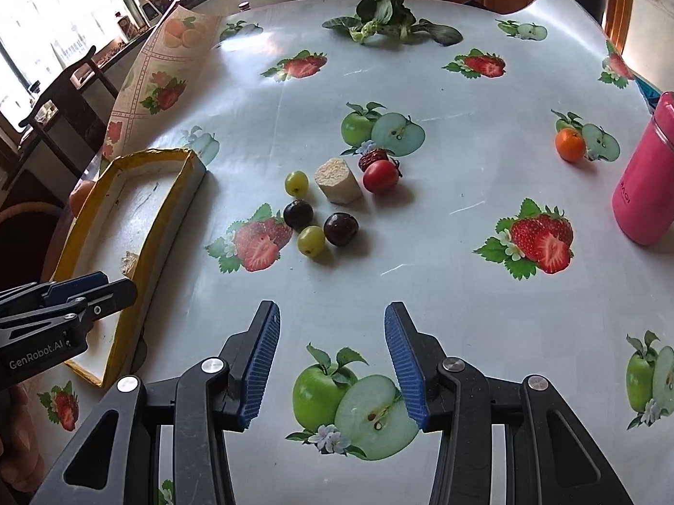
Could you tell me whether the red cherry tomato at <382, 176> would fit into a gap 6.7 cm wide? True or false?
True
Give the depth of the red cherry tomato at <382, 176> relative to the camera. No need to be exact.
Estimated at 26 cm.
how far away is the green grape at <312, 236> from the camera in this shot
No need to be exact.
Somewhere near 24 cm.
